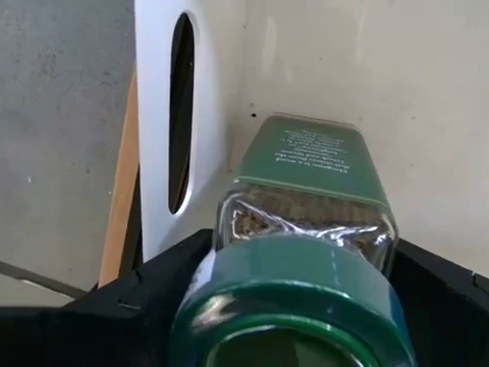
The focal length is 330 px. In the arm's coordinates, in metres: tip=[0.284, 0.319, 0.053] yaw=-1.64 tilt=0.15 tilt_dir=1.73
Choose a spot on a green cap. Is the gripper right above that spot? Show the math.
Green cap: at (299, 271)
Going straight down, the gripper lands at: (298, 186)
Gap right in the picture ≈ 0.005 m
Gap up in the picture ≈ 0.020 m (as if seen from straight overhead; perspective puts the point's pixel below the landing spot)
Picture right, in the arm's axes = (cos(yaw), sin(yaw)) = (cos(-1.64), sin(-1.64)) = (-0.069, -0.998)
Picture up, in the arm's axes = (-sin(yaw), cos(yaw)) = (0.998, -0.069)
Move = gap right × picture right + gap up × picture up = 0.005 × (-0.069, -0.998) + 0.020 × (0.998, -0.069) = (0.020, -0.006) m
Target = tip + move = (0.284, 0.319) + (0.020, -0.006) = (0.304, 0.313) m
Distance to move = √(0.020² + (-0.006)²) = 0.021 m
Lined up (within 0.02 m)? 0.021 ≥ 0.02, so no
